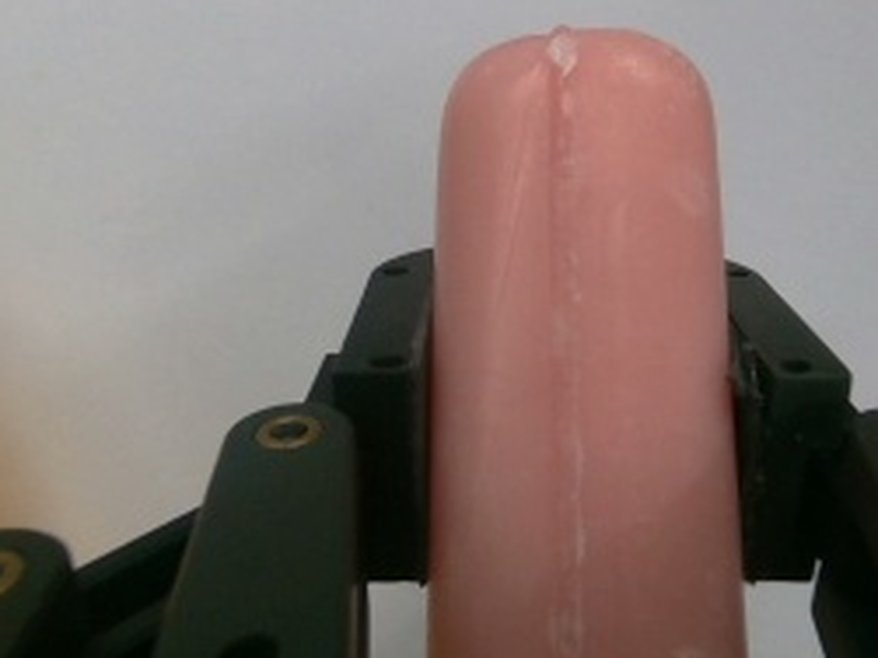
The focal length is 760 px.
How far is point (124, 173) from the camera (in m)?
0.230
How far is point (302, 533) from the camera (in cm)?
6.3
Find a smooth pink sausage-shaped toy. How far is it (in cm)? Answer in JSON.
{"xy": [585, 568], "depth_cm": 7.3}
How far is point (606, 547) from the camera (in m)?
0.074
